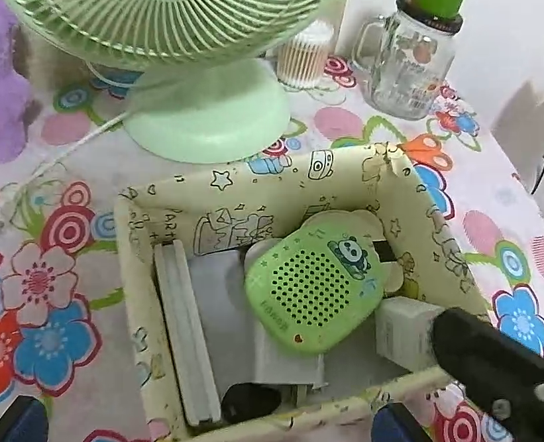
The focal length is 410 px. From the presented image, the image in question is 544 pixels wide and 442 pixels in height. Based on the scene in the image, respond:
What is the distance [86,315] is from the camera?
0.277 m

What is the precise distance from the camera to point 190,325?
0.234 meters

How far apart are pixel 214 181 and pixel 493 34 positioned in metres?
0.610

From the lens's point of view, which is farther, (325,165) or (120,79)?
(120,79)

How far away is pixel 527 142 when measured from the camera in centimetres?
88.0

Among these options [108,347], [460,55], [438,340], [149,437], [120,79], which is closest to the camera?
[438,340]

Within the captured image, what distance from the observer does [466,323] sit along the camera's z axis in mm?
98

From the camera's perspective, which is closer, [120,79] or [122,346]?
[122,346]

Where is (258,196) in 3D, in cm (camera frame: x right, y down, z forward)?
(-0.8, -1.6, 26.4)

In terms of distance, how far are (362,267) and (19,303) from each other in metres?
0.261

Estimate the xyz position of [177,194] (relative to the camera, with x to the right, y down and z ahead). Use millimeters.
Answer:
(-56, -17, 240)

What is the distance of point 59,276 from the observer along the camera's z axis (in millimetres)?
291

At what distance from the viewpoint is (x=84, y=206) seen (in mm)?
332

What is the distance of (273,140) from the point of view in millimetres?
401

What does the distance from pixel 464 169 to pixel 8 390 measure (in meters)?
0.491

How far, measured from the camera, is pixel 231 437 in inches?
6.30

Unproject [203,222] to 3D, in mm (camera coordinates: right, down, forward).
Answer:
(-44, 1, 264)

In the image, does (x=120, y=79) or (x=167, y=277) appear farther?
(x=120, y=79)

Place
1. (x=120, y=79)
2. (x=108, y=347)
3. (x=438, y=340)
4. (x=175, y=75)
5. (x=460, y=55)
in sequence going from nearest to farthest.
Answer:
(x=438, y=340)
(x=108, y=347)
(x=175, y=75)
(x=120, y=79)
(x=460, y=55)

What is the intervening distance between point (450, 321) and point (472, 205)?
34.0 cm

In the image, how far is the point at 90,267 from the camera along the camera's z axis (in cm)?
29.9

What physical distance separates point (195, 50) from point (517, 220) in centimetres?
37.3

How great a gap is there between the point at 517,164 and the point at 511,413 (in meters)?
1.097
